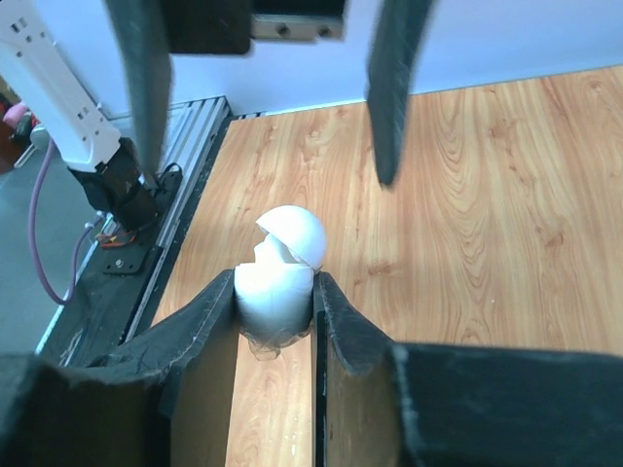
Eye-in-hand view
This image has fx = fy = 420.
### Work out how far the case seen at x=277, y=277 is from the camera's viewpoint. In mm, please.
roughly 115mm

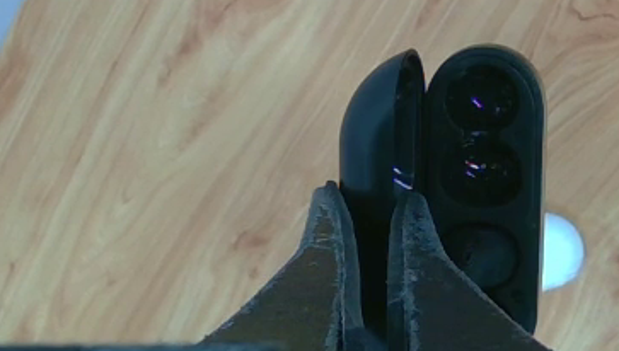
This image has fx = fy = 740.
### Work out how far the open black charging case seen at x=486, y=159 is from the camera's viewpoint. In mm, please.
roughly 144mm

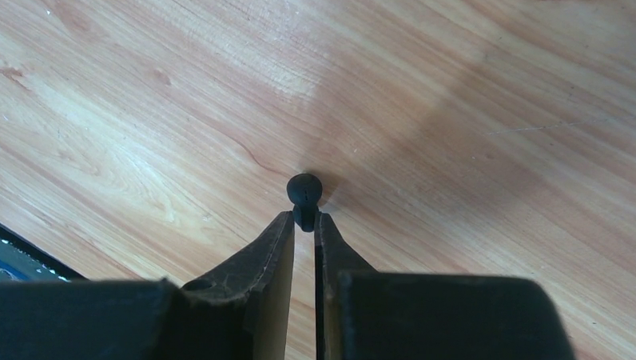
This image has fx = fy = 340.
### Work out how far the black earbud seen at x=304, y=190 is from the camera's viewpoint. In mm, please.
roughly 155mm

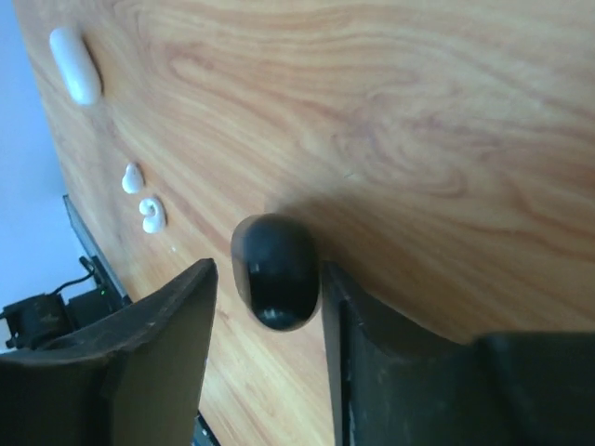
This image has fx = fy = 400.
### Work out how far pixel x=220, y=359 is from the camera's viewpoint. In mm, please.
roughly 305mm

